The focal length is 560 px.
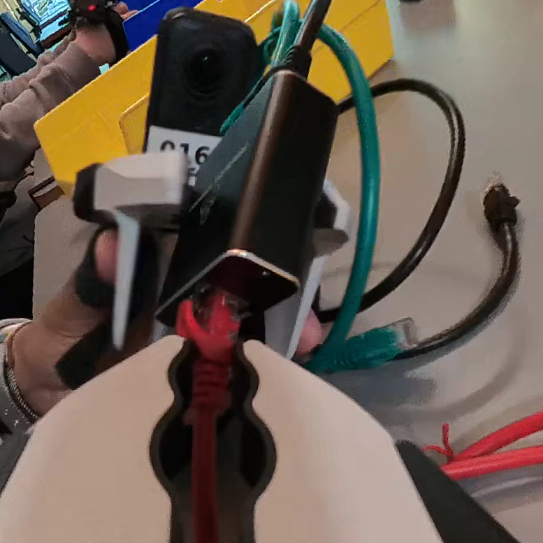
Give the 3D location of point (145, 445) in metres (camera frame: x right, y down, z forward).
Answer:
(-0.021, 0.029, 0.088)

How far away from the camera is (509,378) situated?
0.225 metres

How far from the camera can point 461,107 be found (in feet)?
1.429

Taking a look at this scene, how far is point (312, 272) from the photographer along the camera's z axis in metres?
0.185

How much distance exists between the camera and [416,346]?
25.2 cm

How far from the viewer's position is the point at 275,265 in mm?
136

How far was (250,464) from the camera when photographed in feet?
0.340

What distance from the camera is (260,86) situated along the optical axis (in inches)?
6.94

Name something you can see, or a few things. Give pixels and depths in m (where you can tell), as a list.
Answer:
- red cord (209, 541)
- black cable (453, 177)
- switch (242, 214): 0.138 m
- green cord (365, 214)

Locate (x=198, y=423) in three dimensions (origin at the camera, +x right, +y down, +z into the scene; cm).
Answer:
(-1.8, 3.7, 13.0)

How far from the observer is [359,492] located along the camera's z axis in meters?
0.082
